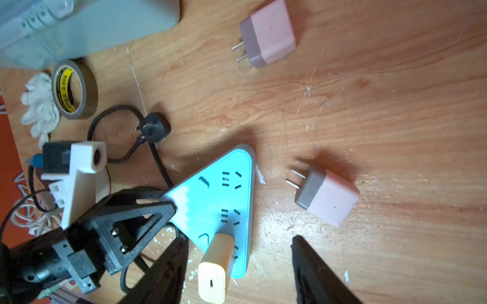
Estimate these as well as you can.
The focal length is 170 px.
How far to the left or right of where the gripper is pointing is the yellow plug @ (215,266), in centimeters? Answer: left: 2.2
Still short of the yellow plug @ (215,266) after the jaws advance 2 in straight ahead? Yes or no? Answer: No
